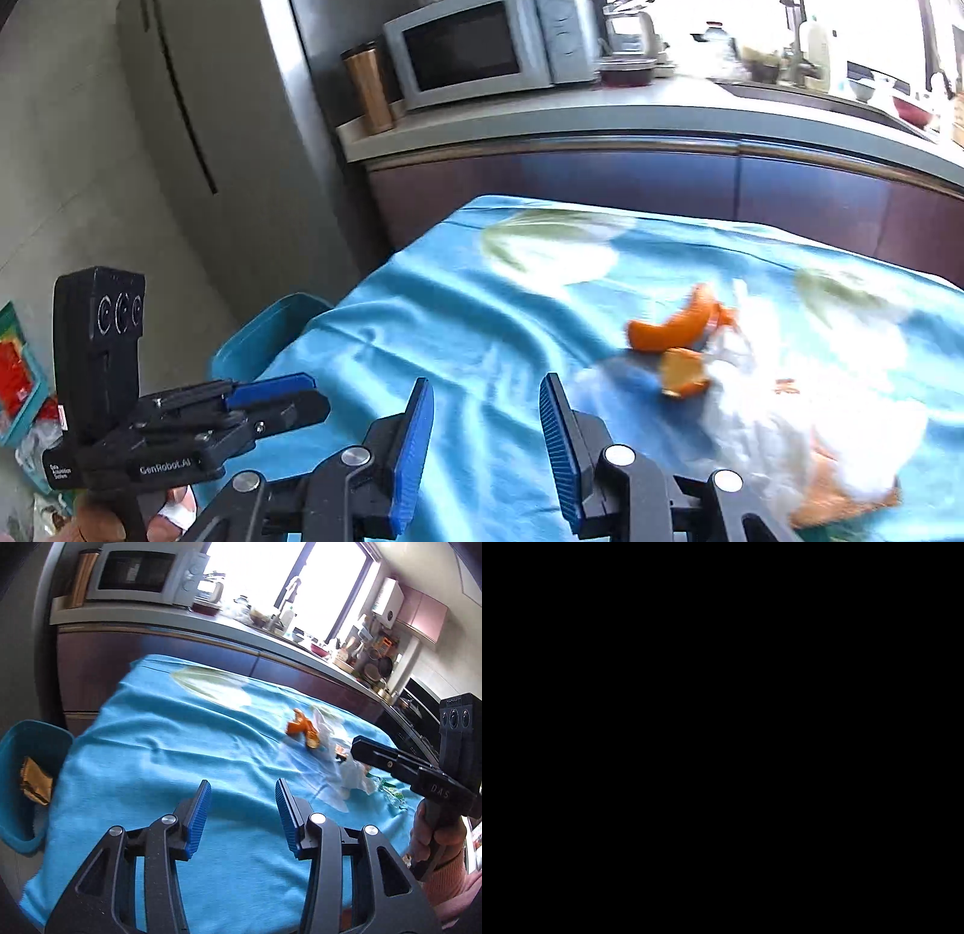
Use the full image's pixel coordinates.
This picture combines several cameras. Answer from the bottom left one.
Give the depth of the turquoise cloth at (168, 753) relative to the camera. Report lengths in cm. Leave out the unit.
15.8

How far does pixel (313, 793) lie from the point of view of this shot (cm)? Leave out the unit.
19.5

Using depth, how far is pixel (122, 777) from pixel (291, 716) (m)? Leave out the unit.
0.277

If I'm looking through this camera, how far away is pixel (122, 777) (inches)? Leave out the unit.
4.6

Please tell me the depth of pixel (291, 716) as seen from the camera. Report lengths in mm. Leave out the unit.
319

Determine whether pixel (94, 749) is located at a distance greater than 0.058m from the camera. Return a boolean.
true

